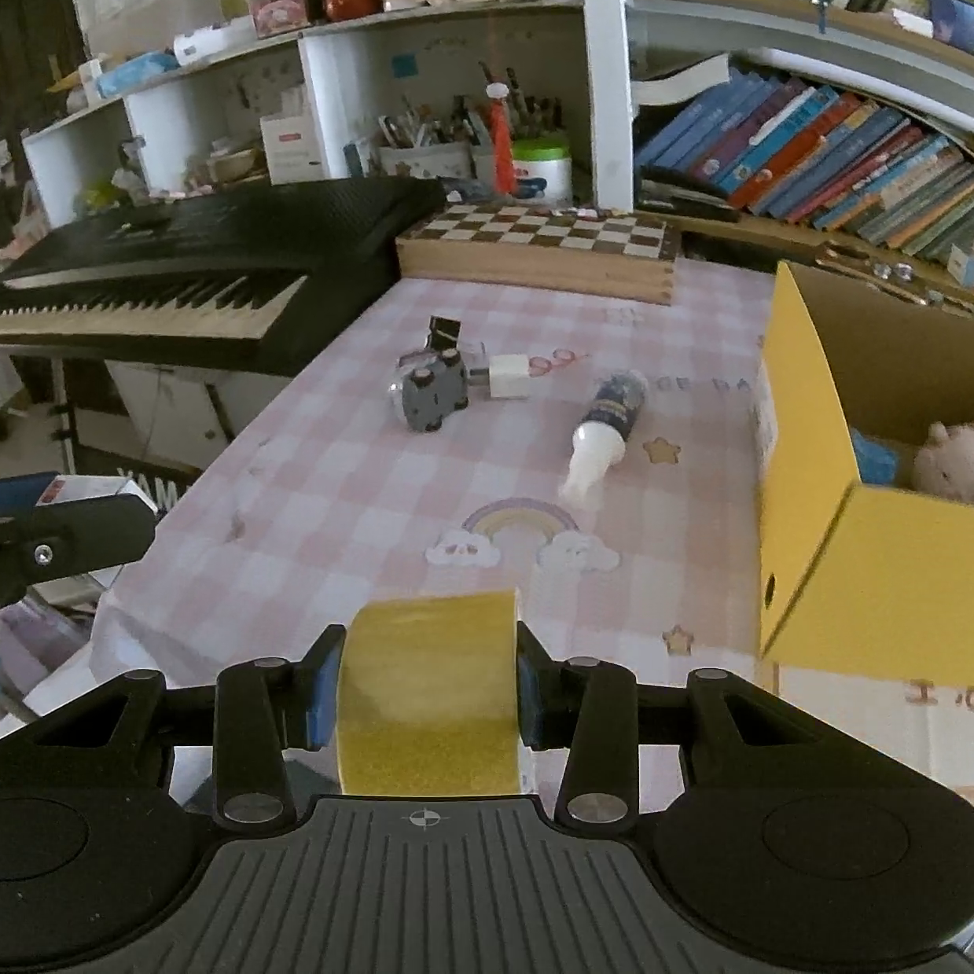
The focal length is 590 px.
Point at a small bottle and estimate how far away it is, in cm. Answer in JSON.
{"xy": [602, 436], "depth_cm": 33.2}
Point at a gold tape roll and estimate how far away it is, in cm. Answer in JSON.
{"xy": [427, 678], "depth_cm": 11.0}
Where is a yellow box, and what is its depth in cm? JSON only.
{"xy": [877, 582], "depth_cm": 18.3}
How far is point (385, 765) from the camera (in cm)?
10.4
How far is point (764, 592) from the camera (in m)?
0.262
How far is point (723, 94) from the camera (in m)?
0.505
